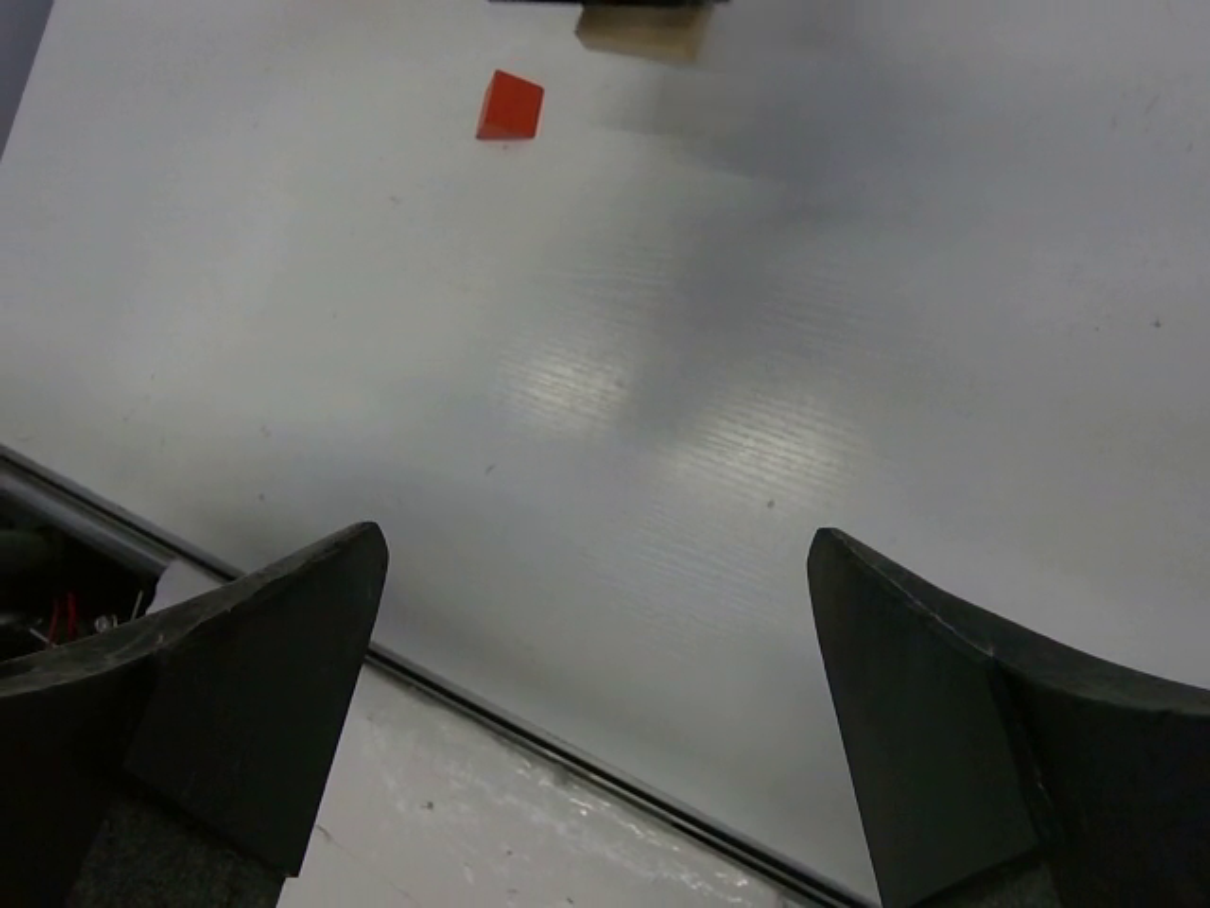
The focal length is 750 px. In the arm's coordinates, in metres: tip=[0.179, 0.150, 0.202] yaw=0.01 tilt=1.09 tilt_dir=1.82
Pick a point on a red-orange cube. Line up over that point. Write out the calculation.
Red-orange cube: at (515, 99)
Where the gripper would land: (790, 560)
Gap right in the image ≈ -0.137 m
Gap up in the image ≈ 0.247 m
Image right, in the arm's axes = (cos(yaw), sin(yaw)) = (cos(0.01), sin(0.01)) = (1.000, 0.010)
Image up, in the arm's axes = (-sin(yaw), cos(yaw)) = (-0.010, 1.000)
Move = gap right * image right + gap up * image up = -0.137 * (1.000, 0.010) + 0.247 * (-0.010, 1.000) = (-0.139, 0.246) m
New position = tip + move = (0.179, 0.150) + (-0.139, 0.246) = (0.040, 0.396) m
Length of the move = sqrt((-0.139)^2 + 0.246^2) = 0.283 m
Lined up before the move (within 0.02 m)? 0.283 >= 0.02, so no
